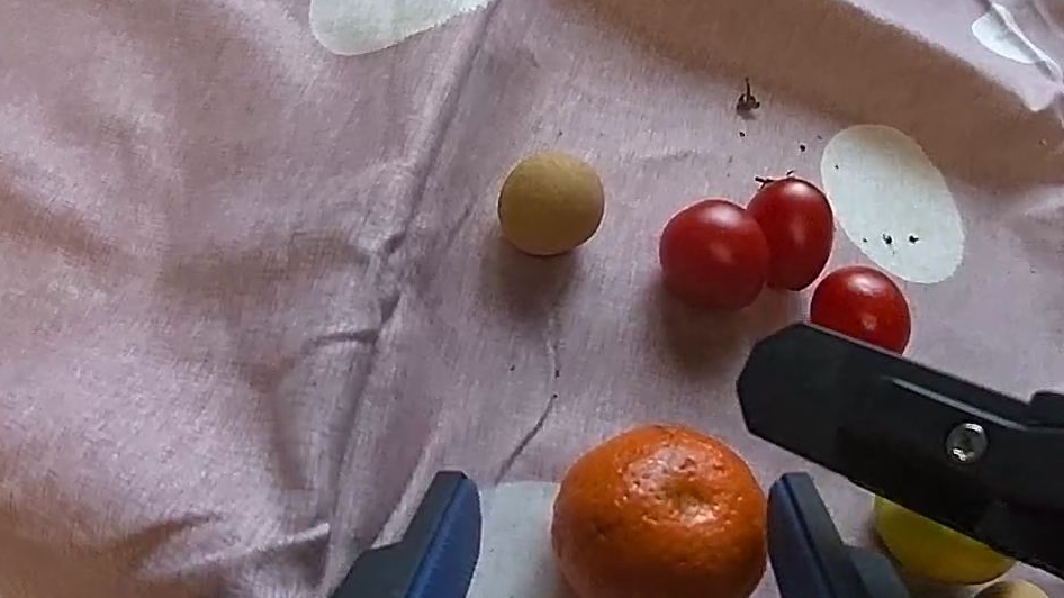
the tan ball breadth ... 2.6 cm
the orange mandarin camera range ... 11.7 cm
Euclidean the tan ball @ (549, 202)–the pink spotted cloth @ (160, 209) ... 10.0 cm
